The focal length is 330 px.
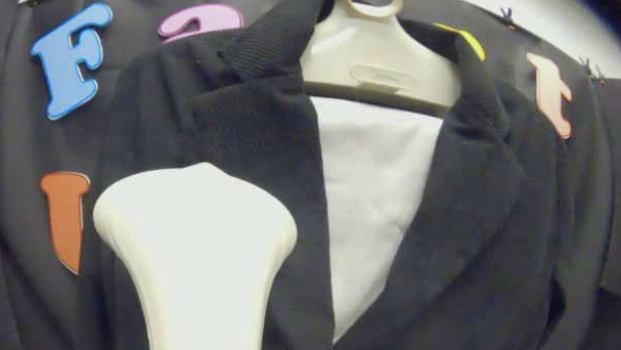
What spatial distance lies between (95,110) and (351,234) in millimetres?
737

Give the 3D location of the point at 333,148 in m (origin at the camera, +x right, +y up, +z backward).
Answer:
(0.014, 0.018, -0.193)

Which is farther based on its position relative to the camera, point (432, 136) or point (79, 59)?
point (79, 59)

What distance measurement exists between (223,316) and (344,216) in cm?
10.4

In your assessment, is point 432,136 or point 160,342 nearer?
point 160,342

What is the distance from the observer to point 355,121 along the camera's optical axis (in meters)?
0.194

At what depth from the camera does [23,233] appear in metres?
0.520

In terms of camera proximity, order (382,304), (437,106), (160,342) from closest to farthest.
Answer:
(160,342) → (382,304) → (437,106)

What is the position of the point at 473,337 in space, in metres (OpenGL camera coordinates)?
(0.122, -0.110, -0.180)

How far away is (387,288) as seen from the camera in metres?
0.177

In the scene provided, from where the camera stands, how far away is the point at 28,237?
1.732ft

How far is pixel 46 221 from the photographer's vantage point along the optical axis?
22.83 inches

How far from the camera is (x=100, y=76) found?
25.95 inches

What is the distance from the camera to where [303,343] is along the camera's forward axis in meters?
0.155

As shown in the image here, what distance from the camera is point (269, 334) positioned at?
0.527 feet

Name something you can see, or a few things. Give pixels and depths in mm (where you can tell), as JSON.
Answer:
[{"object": "cream hanger", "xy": [376, 56]}, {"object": "white shirt", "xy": [368, 200], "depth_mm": 190}, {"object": "steamer", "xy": [200, 293], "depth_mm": 103}]

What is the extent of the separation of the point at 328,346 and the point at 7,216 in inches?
29.67

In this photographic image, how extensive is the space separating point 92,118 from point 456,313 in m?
0.810
